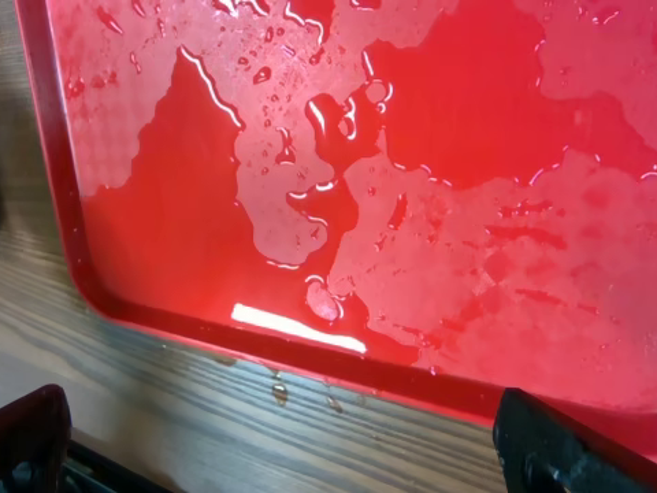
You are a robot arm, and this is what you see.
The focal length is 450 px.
The z-distance from the camera to the point at (656, 181) is 18.6 centimetres.
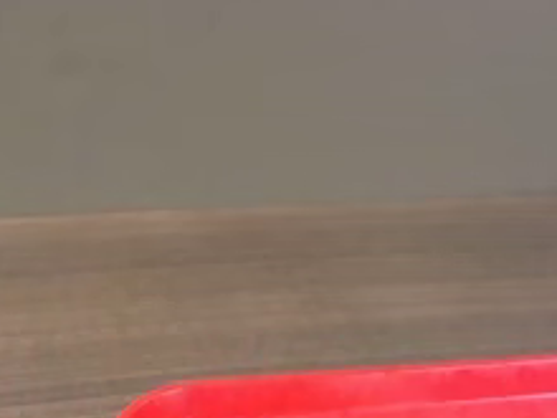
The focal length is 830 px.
The z-distance from the camera to the point at (510, 297) is 53.2 centimetres.
